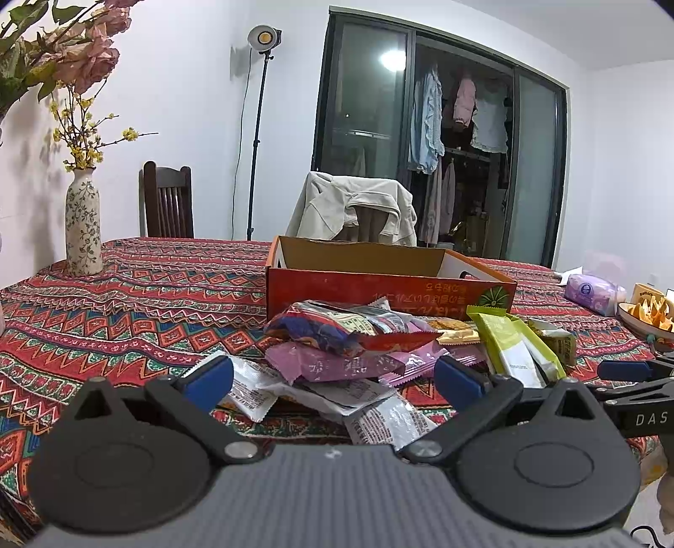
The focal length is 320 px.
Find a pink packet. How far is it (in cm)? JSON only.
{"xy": [293, 360], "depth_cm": 21.0}
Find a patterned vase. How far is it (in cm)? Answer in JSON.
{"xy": [83, 202], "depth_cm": 40.0}
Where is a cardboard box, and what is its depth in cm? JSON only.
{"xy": [422, 280], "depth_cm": 35.1}
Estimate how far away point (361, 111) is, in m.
2.077
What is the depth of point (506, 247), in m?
2.511
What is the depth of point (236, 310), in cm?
38.8
